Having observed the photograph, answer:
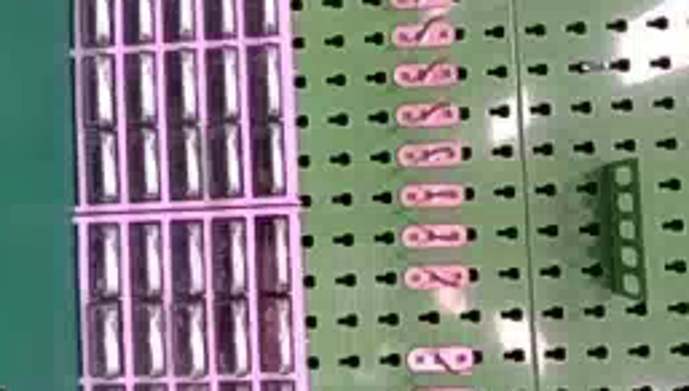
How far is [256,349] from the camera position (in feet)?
1.837

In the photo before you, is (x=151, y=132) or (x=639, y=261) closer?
(x=151, y=132)

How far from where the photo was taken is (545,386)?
28.68 inches

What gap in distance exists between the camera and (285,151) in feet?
1.865

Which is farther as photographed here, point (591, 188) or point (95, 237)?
point (591, 188)

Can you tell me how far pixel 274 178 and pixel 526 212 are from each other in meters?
0.336

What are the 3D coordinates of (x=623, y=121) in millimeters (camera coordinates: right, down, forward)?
(337, -90, 741)

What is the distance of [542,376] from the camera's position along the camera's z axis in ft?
2.391

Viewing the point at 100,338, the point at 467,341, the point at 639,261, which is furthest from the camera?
the point at 467,341

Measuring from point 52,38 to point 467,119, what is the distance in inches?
19.27

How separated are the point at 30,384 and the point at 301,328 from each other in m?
0.248

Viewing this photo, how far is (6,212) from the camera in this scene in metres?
0.435

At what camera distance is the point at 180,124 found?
1.862 feet

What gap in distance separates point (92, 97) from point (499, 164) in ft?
1.571

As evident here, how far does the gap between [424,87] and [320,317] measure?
31.3cm

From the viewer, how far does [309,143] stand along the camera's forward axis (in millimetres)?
722

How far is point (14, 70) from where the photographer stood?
454 millimetres

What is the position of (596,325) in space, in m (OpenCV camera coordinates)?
(0.301, 0.157, 0.733)

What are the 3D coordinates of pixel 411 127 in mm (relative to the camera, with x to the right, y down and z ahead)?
(81, -85, 728)

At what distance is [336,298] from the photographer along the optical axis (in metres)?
0.719

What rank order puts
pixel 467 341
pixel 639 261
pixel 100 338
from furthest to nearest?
pixel 467 341 > pixel 639 261 > pixel 100 338

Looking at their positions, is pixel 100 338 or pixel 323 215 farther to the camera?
pixel 323 215

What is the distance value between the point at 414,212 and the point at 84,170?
38.7 centimetres
